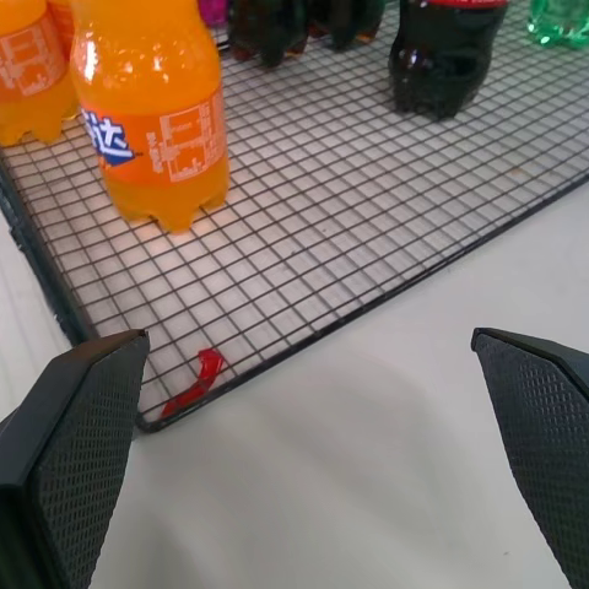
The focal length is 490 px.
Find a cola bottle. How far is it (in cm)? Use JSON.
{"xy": [441, 54], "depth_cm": 27.2}
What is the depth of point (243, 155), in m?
0.290
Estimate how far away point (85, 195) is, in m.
0.271
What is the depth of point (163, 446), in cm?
17.5
